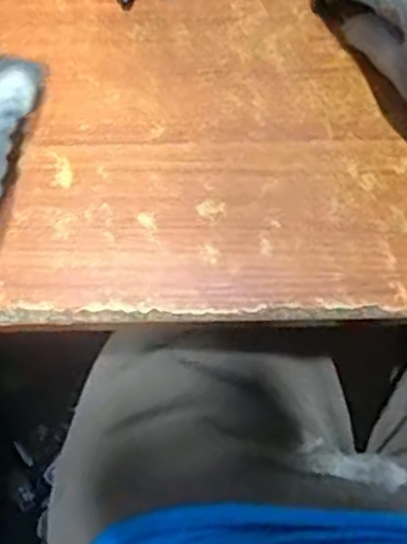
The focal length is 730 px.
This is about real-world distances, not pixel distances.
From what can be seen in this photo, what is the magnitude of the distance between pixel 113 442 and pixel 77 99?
20.4 cm

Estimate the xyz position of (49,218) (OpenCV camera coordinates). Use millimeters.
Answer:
(-75, -26, 350)

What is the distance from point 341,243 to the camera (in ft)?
1.168

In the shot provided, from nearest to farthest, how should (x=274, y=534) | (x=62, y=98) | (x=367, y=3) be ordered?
1. (x=367, y=3)
2. (x=62, y=98)
3. (x=274, y=534)

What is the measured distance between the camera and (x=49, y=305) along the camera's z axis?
1.116ft

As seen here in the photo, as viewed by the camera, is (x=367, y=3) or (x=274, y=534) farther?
(x=274, y=534)

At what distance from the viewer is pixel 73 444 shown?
456 millimetres

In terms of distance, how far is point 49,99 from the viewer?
1.191 feet

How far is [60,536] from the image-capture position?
464 millimetres

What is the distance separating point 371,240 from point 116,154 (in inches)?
5.19

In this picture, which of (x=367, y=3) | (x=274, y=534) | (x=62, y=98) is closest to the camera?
(x=367, y=3)

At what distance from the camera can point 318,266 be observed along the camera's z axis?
1.156 ft

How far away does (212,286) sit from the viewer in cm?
34.8

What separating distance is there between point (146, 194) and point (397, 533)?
22.4 cm

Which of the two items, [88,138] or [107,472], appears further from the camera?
[107,472]

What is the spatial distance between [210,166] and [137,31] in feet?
0.281

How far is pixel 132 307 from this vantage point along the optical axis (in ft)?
1.124

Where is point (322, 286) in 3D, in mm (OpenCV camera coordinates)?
(56, 6, 350)

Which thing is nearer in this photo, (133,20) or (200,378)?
(133,20)

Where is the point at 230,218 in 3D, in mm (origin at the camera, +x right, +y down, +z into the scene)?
(13, -26, 355)

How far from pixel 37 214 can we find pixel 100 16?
4.50 inches

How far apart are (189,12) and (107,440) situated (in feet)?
0.823

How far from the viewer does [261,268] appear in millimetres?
350
